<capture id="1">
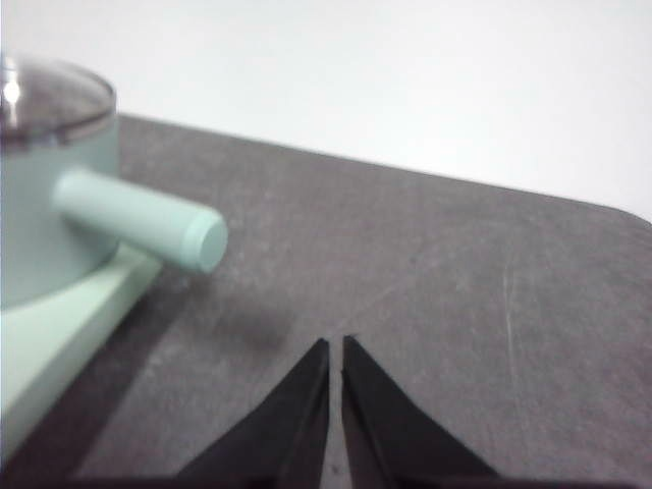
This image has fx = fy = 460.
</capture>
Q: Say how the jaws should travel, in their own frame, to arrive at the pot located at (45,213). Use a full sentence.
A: To bring the fingertips to the pot located at (45,213), the gripper must move 14.3 cm to the left, 0.4 cm up and 11.3 cm forward.
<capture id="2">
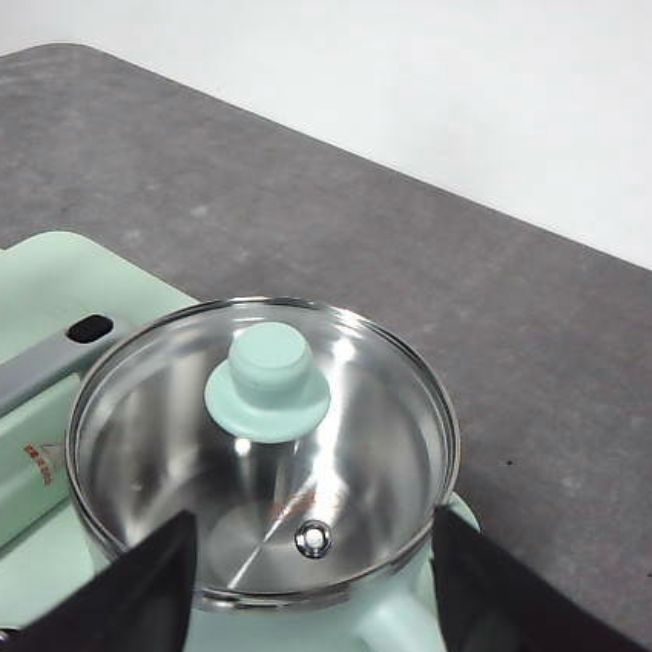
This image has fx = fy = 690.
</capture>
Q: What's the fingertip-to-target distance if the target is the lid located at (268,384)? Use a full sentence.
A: The straight-line distance between the gripper tips and the lid located at (268,384) is 13.1 cm.
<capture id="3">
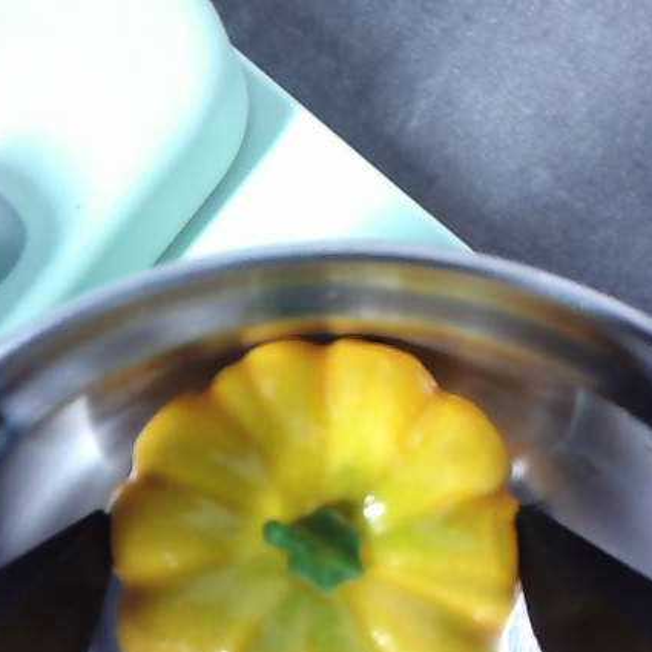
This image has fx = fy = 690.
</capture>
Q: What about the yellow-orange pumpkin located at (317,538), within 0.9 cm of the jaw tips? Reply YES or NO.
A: NO.
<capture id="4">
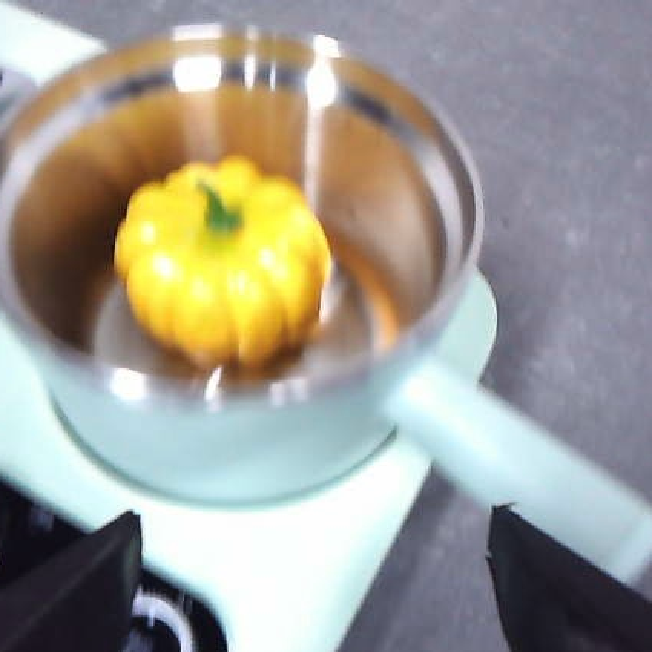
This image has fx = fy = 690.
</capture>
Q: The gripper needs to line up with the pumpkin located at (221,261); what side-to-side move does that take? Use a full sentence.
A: The left-right offset of the pumpkin located at (221,261) with respect to the end effector is 3.3 cm to the left.
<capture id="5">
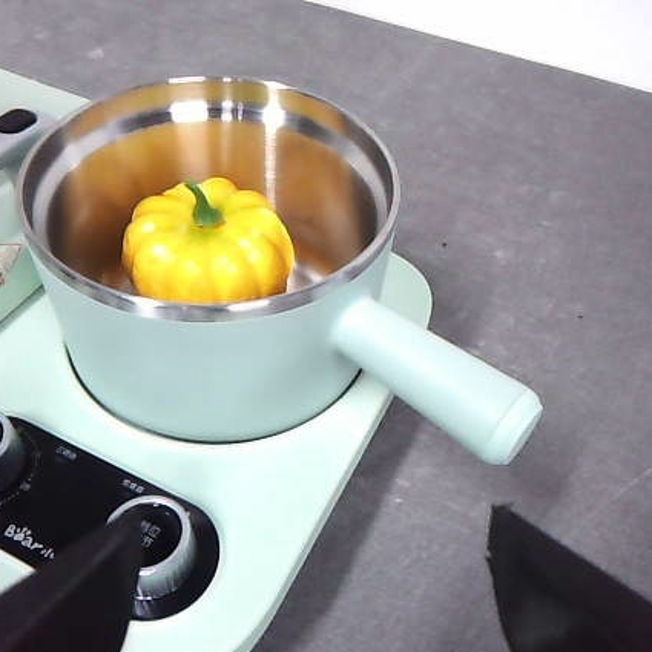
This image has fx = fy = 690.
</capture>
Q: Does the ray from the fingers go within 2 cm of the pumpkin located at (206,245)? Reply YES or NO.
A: NO.
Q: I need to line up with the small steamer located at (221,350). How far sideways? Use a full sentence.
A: With respect to the gripper tips, the lateral displacement of the small steamer located at (221,350) is 3.5 cm to the left.
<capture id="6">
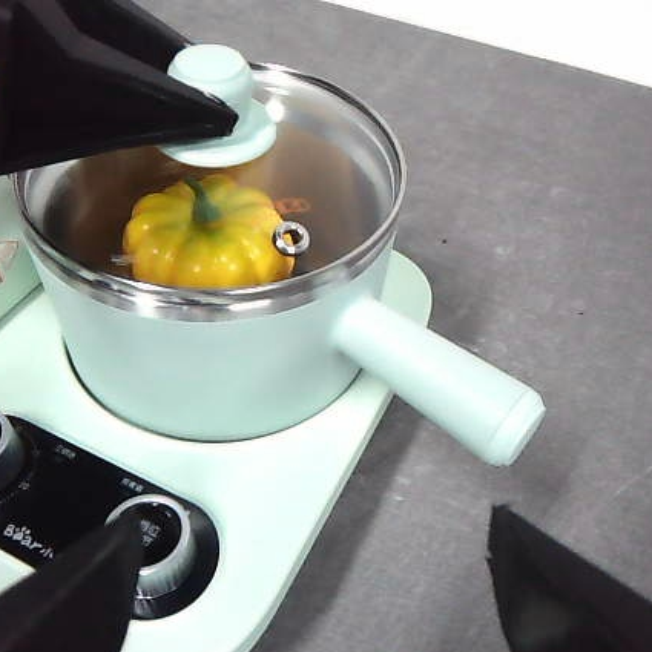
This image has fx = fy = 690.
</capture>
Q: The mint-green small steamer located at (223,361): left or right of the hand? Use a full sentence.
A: Relative to the gripper, the mint-green small steamer located at (223,361) is on the left.
